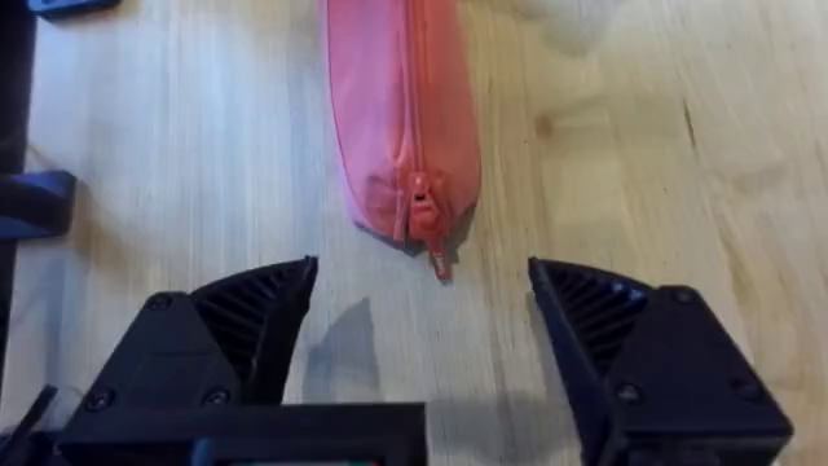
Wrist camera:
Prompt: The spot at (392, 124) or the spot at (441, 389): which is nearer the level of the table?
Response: the spot at (441, 389)

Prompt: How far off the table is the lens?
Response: 284 mm

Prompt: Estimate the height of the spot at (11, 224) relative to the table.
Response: 21 mm

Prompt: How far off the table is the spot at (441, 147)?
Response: 72 mm

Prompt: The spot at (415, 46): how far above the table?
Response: 88 mm

